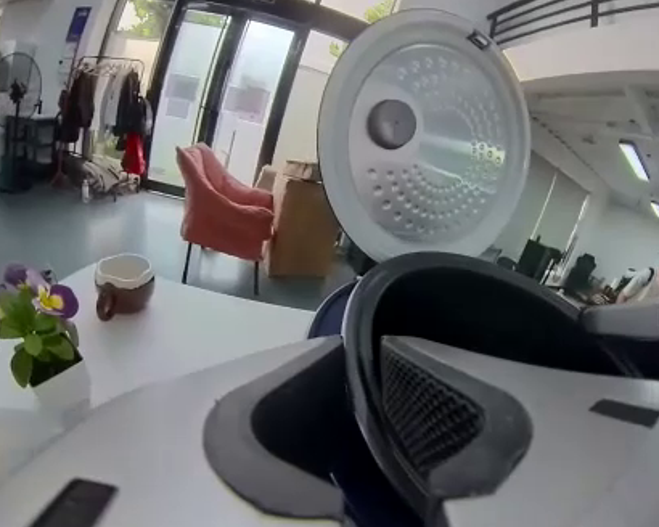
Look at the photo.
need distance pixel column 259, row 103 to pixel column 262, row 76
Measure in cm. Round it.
~33 centimetres.
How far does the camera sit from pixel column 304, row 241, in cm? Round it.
~192 centimetres.
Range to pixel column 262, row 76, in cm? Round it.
~228 centimetres.
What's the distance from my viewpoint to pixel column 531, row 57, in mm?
~1292 millimetres.
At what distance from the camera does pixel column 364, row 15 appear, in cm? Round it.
~199 centimetres.
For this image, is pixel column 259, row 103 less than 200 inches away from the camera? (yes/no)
Yes.
